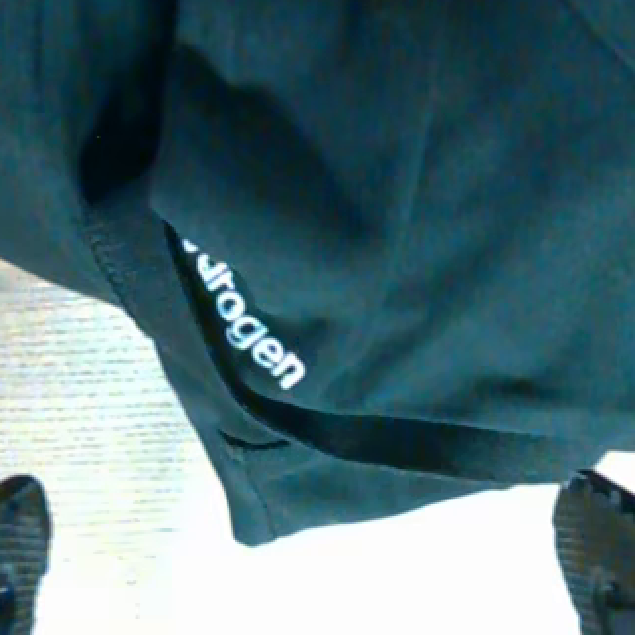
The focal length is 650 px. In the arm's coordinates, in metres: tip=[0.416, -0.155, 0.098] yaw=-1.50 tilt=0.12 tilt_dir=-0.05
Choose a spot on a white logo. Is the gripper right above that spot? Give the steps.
White logo: at (248, 337)
Where the gripper would land: (297, 331)
Error right in the image: about -0.012 m
Error up in the image: about -0.001 m
Image right, in the arm's axes = (cos(yaw), sin(yaw)) = (cos(-1.50), sin(-1.50)) = (0.071, -0.997)
Image up, in the arm's axes = (-sin(yaw), cos(yaw)) = (0.997, 0.071)
Move = error right * image right + error up * image up = -0.012 * (0.071, -0.997) + (-0.001) * (0.997, 0.071) = (-0.002, 0.012) m
New position = tip + move = (0.416, -0.155) + (-0.002, 0.012) = (0.414, -0.143) m
Length of the move = sqrt((-0.002)^2 + 0.012^2) = 0.012 m
Lined up (within 0.02 m)? 0.012 < 0.02, so yes
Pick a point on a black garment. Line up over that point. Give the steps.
Black garment: at (446, 163)
Where the gripper would land: (297, 331)
Error right in the image: about 0.036 m
Error up in the image: about 0.039 m
Image right, in the arm's axes = (cos(yaw), sin(yaw)) = (cos(-1.50), sin(-1.50)) = (0.071, -0.997)
Image up, in the arm's axes = (-sin(yaw), cos(yaw)) = (0.997, 0.071)
Move = error right * image right + error up * image up = 0.036 * (0.071, -0.997) + 0.039 * (0.997, 0.071) = (0.041, -0.033) m
New position = tip + move = (0.416, -0.155) + (0.041, -0.033) = (0.457, -0.188) m
Length of the move = sqrt(0.041^2 + (-0.033)^2) = 0.053 m
Lined up before moving (within 0.02 m)? 0.053 >= 0.02, so no
